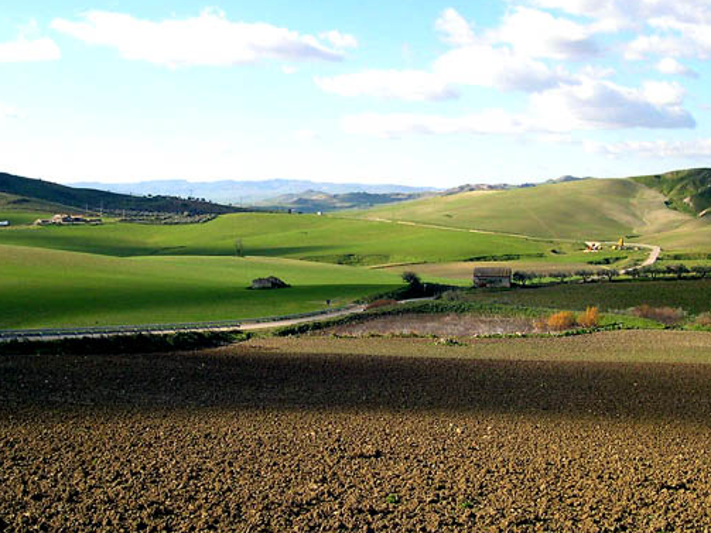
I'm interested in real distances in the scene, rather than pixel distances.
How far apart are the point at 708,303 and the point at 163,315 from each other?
1733 inches

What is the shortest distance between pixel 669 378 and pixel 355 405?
45.3ft

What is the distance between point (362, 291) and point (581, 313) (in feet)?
76.4

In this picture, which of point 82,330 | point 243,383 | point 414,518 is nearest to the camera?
point 414,518

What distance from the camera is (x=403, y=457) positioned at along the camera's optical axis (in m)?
18.8

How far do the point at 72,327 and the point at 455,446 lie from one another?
3682 cm

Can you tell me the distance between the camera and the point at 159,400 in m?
25.3

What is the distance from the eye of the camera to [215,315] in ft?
198

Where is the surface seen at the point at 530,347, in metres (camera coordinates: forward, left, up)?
(44.73, -9.54, -4.40)

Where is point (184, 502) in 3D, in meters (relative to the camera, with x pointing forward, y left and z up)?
(15.08, 3.16, -4.37)

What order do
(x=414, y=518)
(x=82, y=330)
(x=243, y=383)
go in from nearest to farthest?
(x=414, y=518)
(x=243, y=383)
(x=82, y=330)

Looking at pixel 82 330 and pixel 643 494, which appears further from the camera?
pixel 82 330

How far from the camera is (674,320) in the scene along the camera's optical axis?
59.9 metres

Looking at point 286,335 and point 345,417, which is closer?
point 345,417

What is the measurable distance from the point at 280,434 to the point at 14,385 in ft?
34.3

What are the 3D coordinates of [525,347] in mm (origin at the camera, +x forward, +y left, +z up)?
(44699, -9223, -4396)

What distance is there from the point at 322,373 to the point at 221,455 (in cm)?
1398

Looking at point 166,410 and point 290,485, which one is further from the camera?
point 166,410

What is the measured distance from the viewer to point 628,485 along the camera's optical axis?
54.9 ft

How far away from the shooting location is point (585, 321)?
185 feet

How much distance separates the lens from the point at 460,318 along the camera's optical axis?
6046 centimetres

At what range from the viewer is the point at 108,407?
77.7 ft

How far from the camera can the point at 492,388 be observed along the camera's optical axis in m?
29.8
